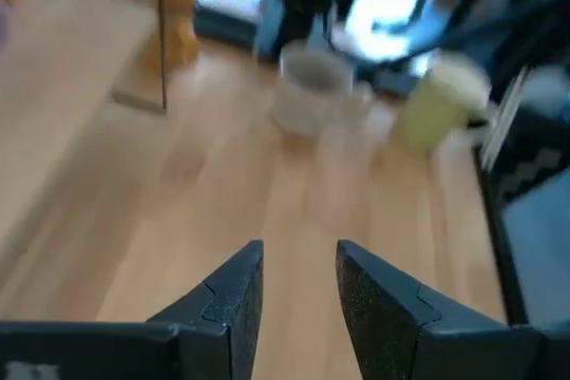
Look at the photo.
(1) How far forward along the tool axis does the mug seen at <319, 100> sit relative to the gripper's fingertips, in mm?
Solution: 370 mm or so.
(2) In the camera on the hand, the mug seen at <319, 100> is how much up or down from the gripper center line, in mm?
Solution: You need 17 mm up.
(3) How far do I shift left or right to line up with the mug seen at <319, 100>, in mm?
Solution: Something like 57 mm to the right.
